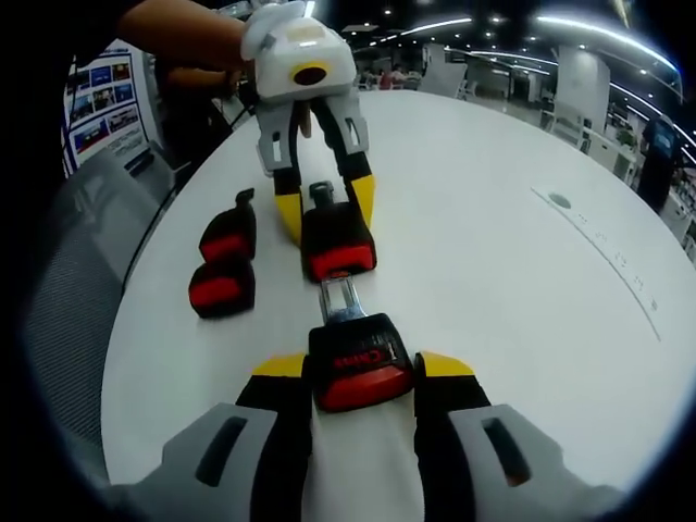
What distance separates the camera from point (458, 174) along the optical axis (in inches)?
11.01

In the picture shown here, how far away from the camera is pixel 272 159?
166 mm

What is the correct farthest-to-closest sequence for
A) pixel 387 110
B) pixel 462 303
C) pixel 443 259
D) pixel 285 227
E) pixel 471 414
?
1. pixel 387 110
2. pixel 285 227
3. pixel 443 259
4. pixel 462 303
5. pixel 471 414

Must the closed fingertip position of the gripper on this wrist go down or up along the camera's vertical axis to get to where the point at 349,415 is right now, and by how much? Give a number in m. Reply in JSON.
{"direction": "down", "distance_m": 0.024}

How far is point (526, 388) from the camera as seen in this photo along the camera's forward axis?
96 mm

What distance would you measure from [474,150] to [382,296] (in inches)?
13.50

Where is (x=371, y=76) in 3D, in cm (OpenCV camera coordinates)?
(31.8, -338.1, 331.4)

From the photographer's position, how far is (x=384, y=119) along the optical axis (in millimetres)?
513

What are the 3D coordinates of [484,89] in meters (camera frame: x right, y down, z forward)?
(2.586, -3.338, 3.097)

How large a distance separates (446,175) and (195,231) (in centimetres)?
33.9

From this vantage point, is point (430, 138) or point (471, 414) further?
point (430, 138)

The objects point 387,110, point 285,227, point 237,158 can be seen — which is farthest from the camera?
point 387,110

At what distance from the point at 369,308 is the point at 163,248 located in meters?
0.276

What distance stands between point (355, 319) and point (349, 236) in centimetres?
5.9

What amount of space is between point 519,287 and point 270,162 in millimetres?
227

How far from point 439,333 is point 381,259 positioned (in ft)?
0.251

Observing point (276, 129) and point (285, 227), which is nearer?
point (276, 129)

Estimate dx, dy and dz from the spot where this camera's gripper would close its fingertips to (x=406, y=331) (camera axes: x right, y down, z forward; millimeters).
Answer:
(29, -15, 13)

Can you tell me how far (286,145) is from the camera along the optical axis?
165 mm

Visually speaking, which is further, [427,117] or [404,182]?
[427,117]

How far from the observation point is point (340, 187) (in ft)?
0.886

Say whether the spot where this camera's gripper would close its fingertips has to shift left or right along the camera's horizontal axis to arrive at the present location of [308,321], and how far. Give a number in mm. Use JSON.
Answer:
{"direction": "left", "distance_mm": 35}

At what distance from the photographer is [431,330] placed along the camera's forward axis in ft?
0.451

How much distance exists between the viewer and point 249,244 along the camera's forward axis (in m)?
0.185

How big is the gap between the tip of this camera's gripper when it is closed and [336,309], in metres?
0.038

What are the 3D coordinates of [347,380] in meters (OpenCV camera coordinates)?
(-0.003, 0.056, 0.095)

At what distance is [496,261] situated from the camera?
6.83 inches
